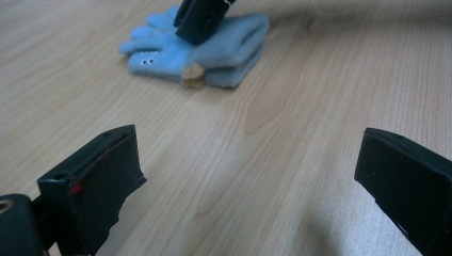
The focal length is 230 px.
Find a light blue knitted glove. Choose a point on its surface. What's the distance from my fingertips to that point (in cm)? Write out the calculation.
Where the fingertips would meet: pixel (245, 143), depth: about 11.4 cm
Light blue knitted glove: pixel (215, 63), depth: about 16.7 cm
Forward = object depth - fingertip depth = 16.7 - 11.4 = 5.3 cm
Right of the fingertips: about -1.7 cm
Down from the fingertips: about -5.4 cm
Total distance = sqrt(forward^2 + right^2 + down^2) = sqrt(5.3^2 + (-1.7)^2 + (-5.4)^2) = 7.8 cm
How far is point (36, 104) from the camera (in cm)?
19.2
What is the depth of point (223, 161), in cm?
13.9
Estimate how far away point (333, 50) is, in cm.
19.7
